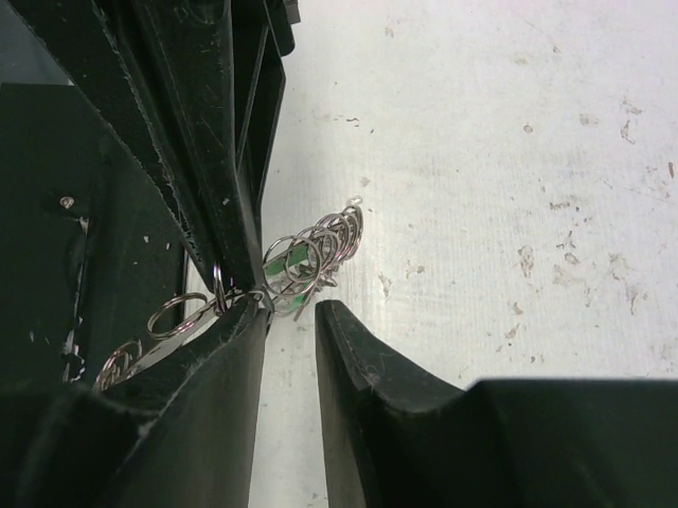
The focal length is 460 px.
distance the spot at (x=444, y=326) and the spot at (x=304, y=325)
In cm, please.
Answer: 9.0cm
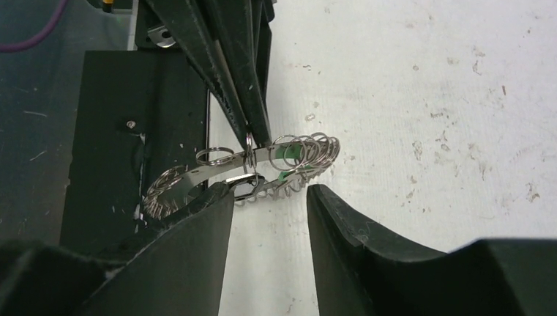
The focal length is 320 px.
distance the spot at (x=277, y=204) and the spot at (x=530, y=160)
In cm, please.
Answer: 29.0cm
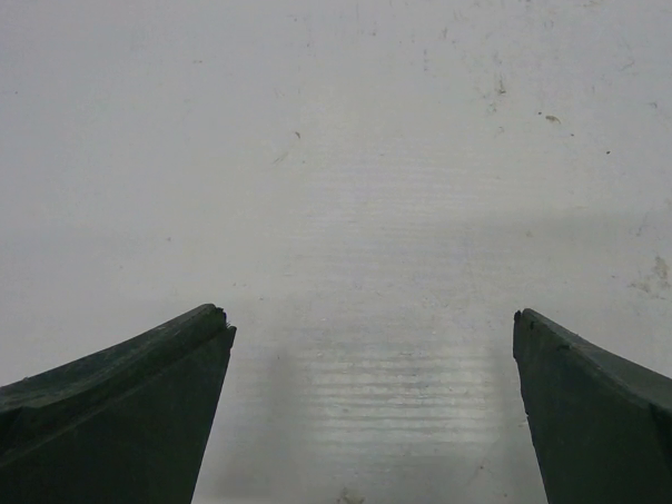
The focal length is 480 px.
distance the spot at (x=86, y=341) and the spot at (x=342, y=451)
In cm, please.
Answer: 11.6cm
